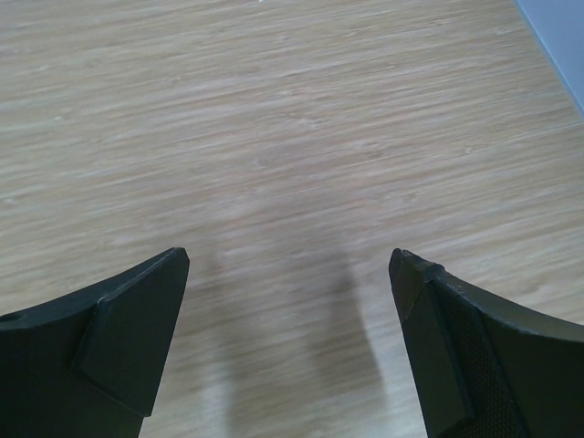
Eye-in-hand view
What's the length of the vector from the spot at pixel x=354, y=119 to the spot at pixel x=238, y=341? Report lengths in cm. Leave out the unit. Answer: 15.0
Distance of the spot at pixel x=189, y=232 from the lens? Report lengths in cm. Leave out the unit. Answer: 20.0
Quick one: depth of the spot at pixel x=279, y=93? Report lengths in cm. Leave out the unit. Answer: 23.2
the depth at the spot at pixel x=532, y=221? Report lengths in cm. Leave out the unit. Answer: 20.9
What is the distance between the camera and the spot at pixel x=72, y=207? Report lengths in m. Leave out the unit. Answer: 0.201
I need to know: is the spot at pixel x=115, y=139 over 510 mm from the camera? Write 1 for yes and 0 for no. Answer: 0
